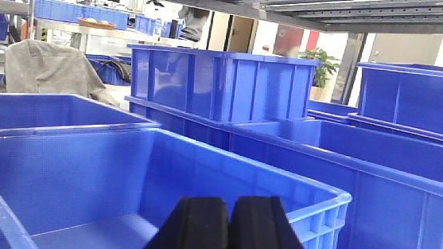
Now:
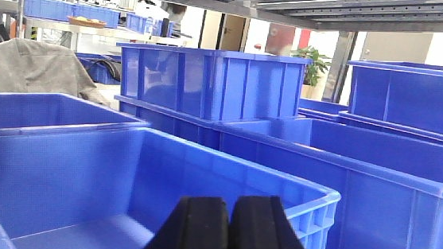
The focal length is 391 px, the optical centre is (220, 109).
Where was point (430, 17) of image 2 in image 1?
[441, 19]
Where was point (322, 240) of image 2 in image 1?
[333, 241]
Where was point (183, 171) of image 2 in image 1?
[193, 171]
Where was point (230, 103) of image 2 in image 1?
[239, 105]
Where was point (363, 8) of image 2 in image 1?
[372, 10]
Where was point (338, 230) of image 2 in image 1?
[348, 231]
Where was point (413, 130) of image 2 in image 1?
[424, 133]
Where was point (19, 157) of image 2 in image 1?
[33, 157]
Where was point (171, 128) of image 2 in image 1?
[181, 129]
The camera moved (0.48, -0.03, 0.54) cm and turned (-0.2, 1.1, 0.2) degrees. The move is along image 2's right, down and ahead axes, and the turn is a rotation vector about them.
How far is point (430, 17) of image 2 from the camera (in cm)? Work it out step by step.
In image 1: (441, 19)
Lens distortion: small
Corrected for the turn = (441, 19) rotated by (0.2, -1.1, -0.2) degrees = (431, 18)
Parallax in x = 431 - 430 = 1 px, too small to triangulate
Estimated depth ~ 115.1 cm
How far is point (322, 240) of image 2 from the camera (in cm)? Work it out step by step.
In image 1: (333, 241)
Lens distortion: small
Corrected for the turn = (333, 241) rotated by (0.2, -1.1, -0.2) degrees = (325, 238)
Parallax in x = 325 - 322 = 3 px, too small to triangulate
Estimated depth ~ 41.6 cm
